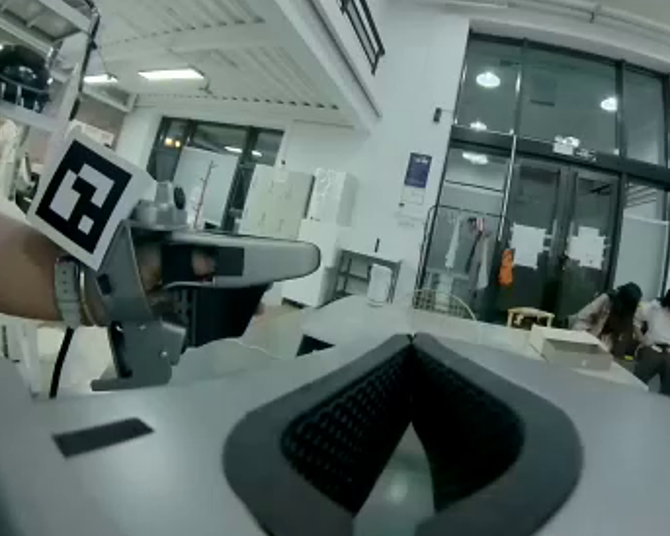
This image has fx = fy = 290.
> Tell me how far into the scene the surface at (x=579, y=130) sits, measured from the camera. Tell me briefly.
Close to 9.3 ft.
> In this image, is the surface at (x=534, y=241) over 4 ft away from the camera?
yes
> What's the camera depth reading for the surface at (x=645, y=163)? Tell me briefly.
Close to 7.9 ft.
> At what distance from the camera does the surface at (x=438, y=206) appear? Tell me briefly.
11.5 ft or so.
